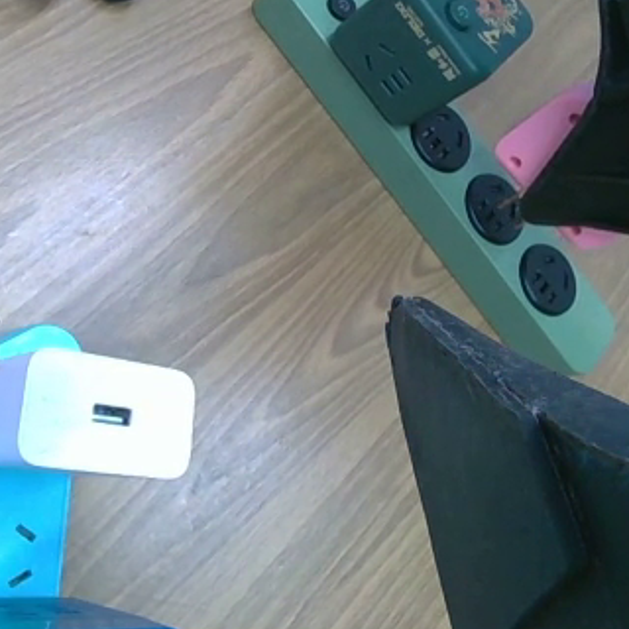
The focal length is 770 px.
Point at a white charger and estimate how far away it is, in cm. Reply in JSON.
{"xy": [79, 411], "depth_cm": 20.7}
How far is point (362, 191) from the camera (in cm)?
38.4
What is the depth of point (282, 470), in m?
0.324
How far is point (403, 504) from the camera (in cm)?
34.4
